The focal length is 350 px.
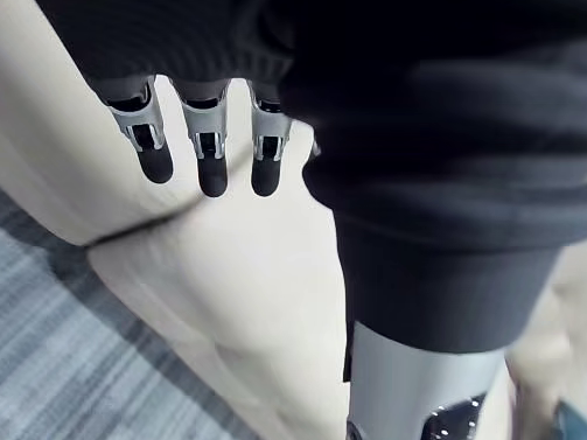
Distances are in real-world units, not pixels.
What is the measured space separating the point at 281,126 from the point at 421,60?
0.100 m

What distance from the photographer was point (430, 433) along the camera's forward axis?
0.229 ft

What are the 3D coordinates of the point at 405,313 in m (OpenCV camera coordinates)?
(0.020, 0.017, 0.063)

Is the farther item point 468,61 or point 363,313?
point 363,313

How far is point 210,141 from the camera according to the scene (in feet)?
0.531

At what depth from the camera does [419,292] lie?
0.200 ft

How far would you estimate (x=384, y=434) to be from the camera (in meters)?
0.074

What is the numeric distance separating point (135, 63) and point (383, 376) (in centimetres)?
8.7

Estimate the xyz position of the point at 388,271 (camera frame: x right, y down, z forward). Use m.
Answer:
(0.017, 0.009, 0.063)

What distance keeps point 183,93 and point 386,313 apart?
0.107 metres

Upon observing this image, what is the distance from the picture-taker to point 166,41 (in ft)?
0.240

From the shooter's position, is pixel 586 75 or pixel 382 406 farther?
pixel 382 406

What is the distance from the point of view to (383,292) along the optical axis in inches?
2.54

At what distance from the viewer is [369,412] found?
2.96 inches

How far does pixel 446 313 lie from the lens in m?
0.061

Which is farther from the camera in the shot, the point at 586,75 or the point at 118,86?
the point at 118,86

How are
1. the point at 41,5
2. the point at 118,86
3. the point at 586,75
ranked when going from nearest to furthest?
the point at 586,75
the point at 41,5
the point at 118,86

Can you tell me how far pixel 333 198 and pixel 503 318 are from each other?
3.6 centimetres

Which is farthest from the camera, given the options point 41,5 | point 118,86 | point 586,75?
point 118,86

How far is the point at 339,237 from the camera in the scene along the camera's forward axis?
0.231 feet

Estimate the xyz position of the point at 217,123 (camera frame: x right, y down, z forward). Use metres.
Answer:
(-0.033, -0.042, 0.154)
